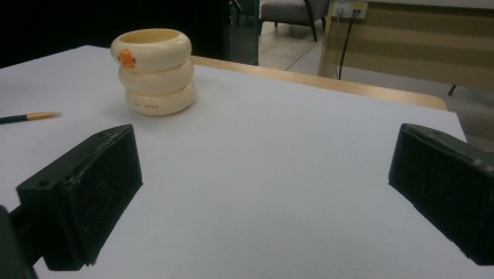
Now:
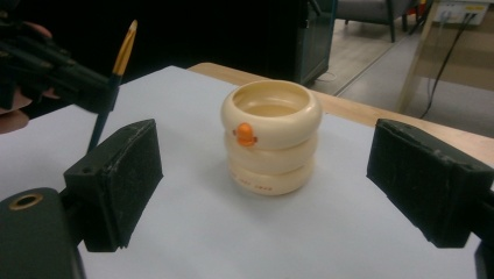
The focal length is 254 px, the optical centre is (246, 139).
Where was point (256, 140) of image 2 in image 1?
[135, 61]
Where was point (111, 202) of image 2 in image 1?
on the gripper
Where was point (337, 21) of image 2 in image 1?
[266, 23]
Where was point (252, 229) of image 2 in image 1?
[142, 135]
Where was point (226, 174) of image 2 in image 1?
[127, 109]
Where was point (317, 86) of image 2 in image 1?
hidden
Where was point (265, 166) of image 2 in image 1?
[149, 87]
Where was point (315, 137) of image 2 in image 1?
[189, 67]
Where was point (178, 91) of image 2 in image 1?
[92, 62]
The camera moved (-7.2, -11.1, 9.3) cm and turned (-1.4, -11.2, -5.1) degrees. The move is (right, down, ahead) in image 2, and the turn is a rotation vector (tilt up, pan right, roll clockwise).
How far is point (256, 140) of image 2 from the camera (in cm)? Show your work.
Match in image 1: (135, 61)
Lens distortion: small
With the camera's turn undone = (135, 61) rotated by (1.4, 11.2, 5.1) degrees = (197, 52)
Shift in y = 52 - 140 = -88 px
Pixels from centre = 52 - 139 = -87 px
Depth = (focal length × move down - pixels from centre × move ahead) / shift = (254 × (-11.1) - (-87) × 9.3) / (-88) = (-2819.4 - (-809.1)) / (-88) = -2010.3 / (-88) = 22.8 cm
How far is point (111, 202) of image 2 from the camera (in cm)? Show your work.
Match in image 1: it moves with the camera, so can't triangulate
Depth by eye ≈ 6.7 cm
